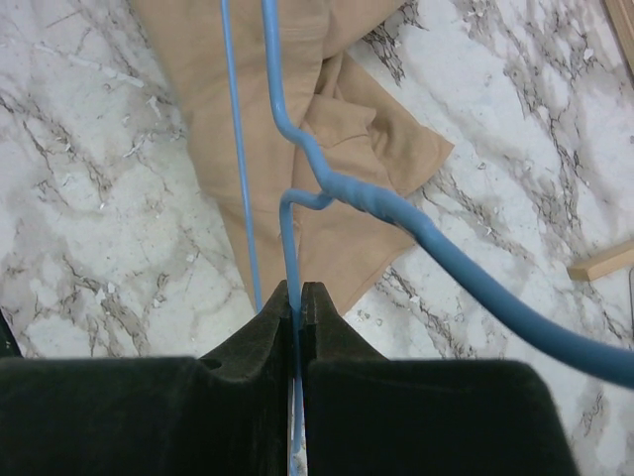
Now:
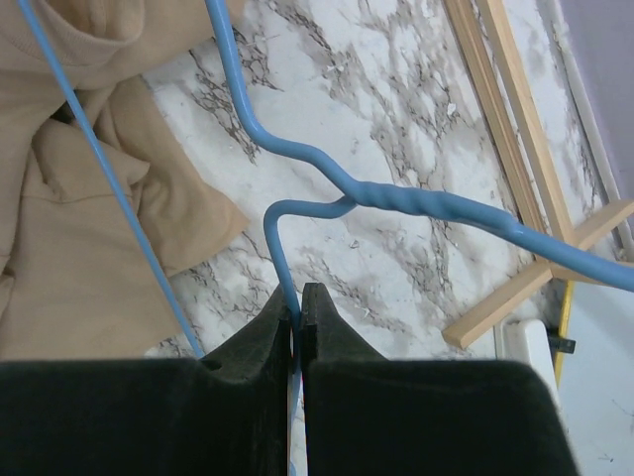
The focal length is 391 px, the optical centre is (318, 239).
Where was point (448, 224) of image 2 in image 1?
[579, 162]
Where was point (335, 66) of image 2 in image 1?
[475, 12]
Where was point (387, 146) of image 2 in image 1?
[520, 82]
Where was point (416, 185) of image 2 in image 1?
[546, 121]
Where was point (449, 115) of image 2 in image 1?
[585, 59]
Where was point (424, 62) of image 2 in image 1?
[561, 11]
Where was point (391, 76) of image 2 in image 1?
[528, 22]
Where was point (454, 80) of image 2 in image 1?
[592, 28]
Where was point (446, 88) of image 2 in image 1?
[583, 35]
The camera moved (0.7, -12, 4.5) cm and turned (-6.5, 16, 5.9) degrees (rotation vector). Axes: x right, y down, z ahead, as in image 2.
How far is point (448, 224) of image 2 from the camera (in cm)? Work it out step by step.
In image 1: (579, 162)
Lens distortion: small
With the camera's turn undone = (579, 162) rotated by (6.5, -16, -5.9) degrees = (438, 109)
Parallax in y = 109 - 224 = -115 px
Pixels from centre = 109 - 239 = -130 px
Depth = (focal length * move down - pixels from centre * move ahead) / parallax = (391 * (-12) - (-130) * 4.5) / (-115) = (-4692 - (-585)) / (-115) = -4107 / (-115) = 35.7 cm
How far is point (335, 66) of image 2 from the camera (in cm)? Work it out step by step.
In image 1: (475, 12)
Lens distortion: small
With the camera's turn undone = (475, 12) rotated by (6.5, -16, -5.9) degrees = (339, -45)
Parallax in y = -45 - 66 = -111 px
Pixels from centre = -45 - 239 = -284 px
Depth = (focal length * move down - pixels from centre * move ahead) / parallax = (391 * (-12) - (-284) * 4.5) / (-111) = (-4692 - (-1278)) / (-111) = -3414 / (-111) = 30.8 cm
